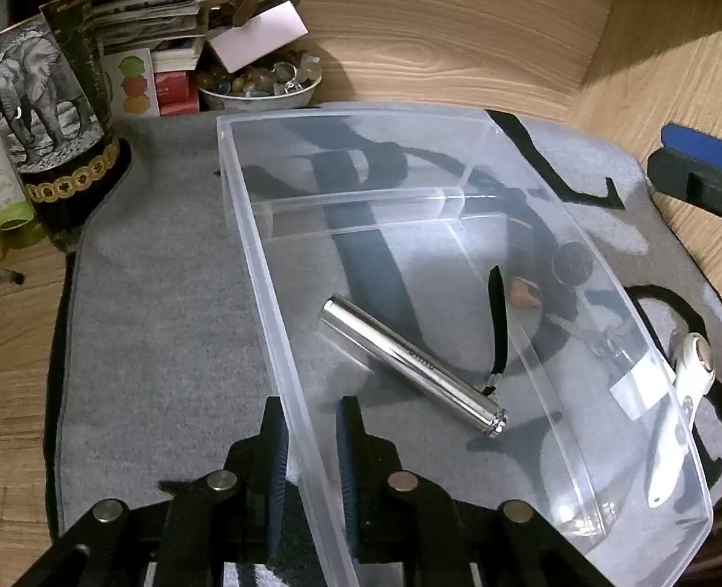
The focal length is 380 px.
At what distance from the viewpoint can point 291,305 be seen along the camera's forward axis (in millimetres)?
193

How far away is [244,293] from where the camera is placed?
0.19 m

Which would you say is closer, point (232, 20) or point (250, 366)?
point (250, 366)

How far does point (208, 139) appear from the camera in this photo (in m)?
0.24

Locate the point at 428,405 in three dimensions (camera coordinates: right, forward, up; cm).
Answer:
(3.4, 17.7, -5.4)

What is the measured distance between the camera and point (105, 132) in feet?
0.54

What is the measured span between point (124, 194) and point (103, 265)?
0.05m

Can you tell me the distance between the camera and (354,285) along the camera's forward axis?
0.21m

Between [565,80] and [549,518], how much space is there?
0.55 metres

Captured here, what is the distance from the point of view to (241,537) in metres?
0.06

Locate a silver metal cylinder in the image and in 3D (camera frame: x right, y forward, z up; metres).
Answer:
(411,365), at (0.024, 0.171, -0.033)

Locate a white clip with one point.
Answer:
(688, 372)

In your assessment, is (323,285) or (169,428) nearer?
(169,428)

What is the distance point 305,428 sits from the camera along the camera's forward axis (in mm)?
88

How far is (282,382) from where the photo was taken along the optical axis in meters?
0.09

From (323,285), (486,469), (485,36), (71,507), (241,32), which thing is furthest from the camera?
(485,36)

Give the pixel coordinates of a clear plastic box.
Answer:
(375,163)

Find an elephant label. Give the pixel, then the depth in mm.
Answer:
[39, 102], 113 mm

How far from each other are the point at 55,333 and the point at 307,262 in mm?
158

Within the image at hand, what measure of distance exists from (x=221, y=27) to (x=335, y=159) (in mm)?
160

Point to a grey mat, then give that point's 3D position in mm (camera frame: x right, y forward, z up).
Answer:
[161,317], at (-103, 175, -12)

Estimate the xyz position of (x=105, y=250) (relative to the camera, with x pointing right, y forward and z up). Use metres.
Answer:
(-0.147, 0.181, 0.028)
